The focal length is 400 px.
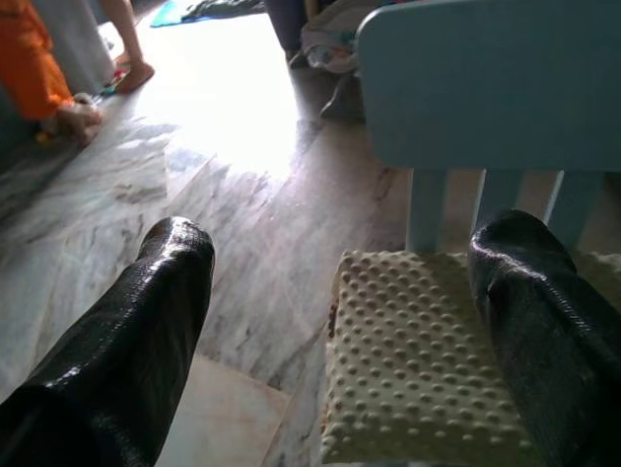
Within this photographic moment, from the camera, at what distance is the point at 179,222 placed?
0.321 ft

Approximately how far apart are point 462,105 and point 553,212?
0.666 feet

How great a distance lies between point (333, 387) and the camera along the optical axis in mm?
480

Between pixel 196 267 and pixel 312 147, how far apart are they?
1.24 meters

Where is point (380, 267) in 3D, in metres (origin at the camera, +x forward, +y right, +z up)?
(0.573, 0.102, -0.048)

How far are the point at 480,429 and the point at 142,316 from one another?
0.45 m

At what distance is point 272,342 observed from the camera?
0.90 m

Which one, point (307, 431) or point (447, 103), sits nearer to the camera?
point (447, 103)

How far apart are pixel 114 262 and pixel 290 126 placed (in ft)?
2.31

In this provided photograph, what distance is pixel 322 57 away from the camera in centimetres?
127.5

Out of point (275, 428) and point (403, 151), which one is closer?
point (403, 151)

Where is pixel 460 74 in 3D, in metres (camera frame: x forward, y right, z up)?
(0.442, 0.167, 0.176)

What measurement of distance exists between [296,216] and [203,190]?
32.4 centimetres

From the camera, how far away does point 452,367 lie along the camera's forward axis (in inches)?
18.40

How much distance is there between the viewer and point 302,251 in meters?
1.04

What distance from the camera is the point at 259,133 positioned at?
1382mm

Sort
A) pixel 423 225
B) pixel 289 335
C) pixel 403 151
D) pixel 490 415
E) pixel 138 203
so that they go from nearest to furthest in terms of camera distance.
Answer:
pixel 490 415 < pixel 403 151 < pixel 423 225 < pixel 289 335 < pixel 138 203

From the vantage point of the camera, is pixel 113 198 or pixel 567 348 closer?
pixel 567 348

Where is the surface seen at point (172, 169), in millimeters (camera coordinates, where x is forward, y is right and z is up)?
(1323, -449, 210)

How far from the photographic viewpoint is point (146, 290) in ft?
0.24

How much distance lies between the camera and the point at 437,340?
1.613 ft

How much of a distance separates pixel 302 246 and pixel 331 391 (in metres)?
0.59

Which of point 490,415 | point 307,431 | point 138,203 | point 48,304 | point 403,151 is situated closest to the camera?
point 490,415
